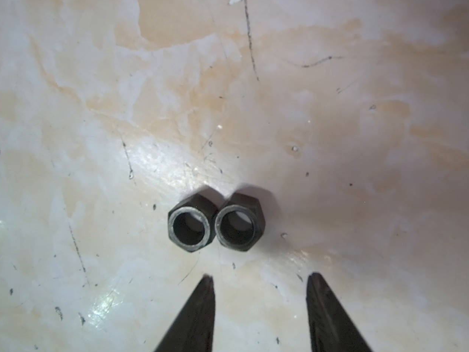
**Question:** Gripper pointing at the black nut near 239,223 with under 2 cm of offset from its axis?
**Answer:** yes

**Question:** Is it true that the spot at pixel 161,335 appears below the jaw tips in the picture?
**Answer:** yes

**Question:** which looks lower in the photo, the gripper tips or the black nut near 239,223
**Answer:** the gripper tips

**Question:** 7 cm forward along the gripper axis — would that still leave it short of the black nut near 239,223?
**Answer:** no

